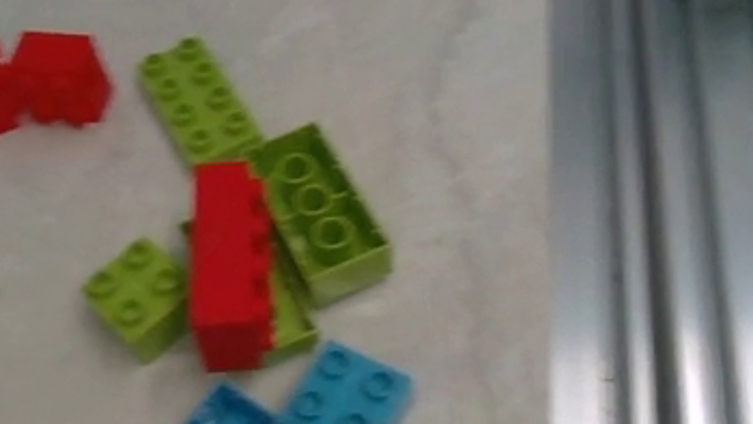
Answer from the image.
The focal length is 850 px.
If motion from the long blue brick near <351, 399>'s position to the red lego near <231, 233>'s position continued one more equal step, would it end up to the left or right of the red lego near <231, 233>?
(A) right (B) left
(B)
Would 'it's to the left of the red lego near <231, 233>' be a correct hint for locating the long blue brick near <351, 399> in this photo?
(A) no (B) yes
(A)
